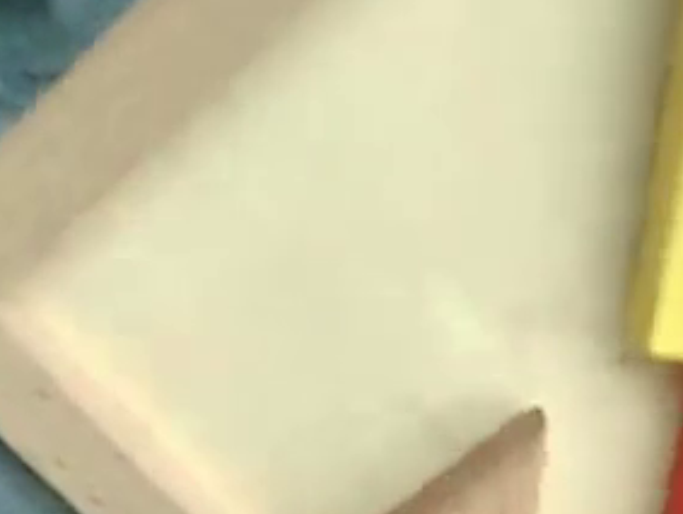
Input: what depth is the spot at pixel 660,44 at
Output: Approx. 106 mm.
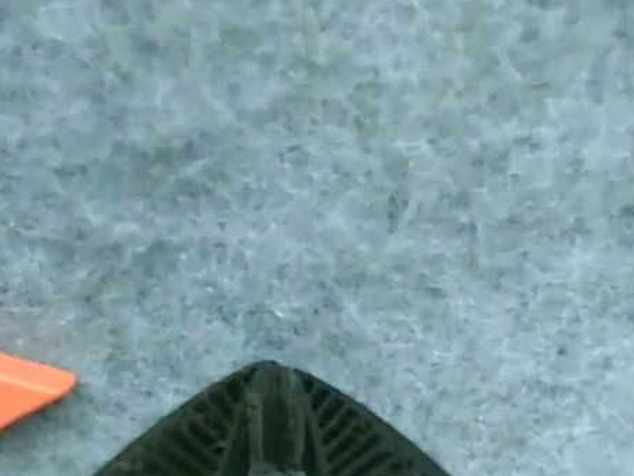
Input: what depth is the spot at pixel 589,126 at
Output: Approx. 108 mm.
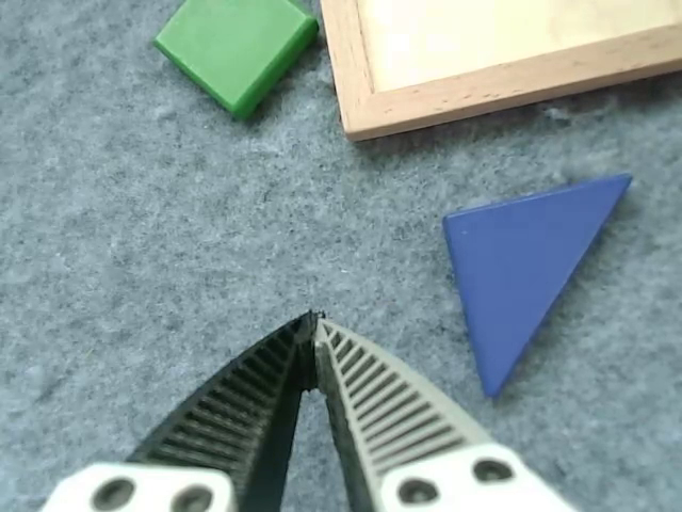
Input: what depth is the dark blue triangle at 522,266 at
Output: Approx. 118 mm.
